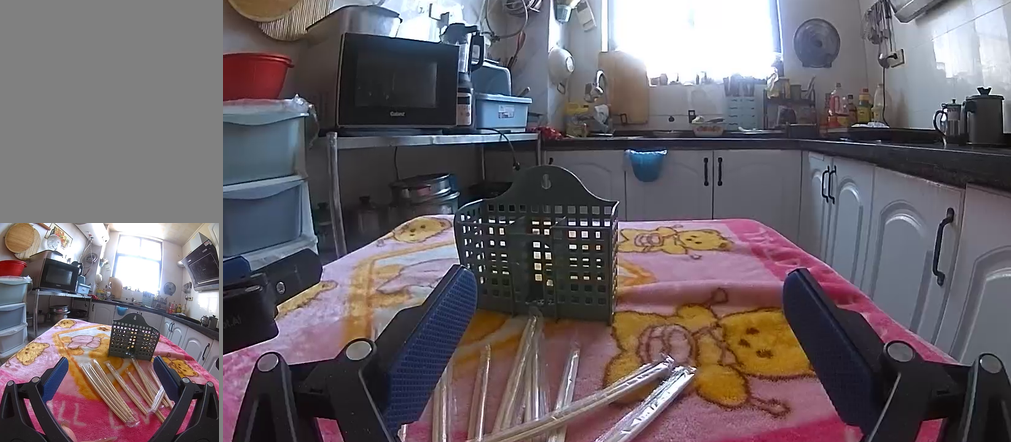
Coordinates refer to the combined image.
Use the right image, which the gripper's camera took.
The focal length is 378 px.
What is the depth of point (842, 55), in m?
1.939
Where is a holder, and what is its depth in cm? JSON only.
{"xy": [540, 248], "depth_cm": 37.4}
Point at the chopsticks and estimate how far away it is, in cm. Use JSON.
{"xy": [559, 420], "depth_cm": 21.1}
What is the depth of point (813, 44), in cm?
197.5
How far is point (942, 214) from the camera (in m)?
0.461
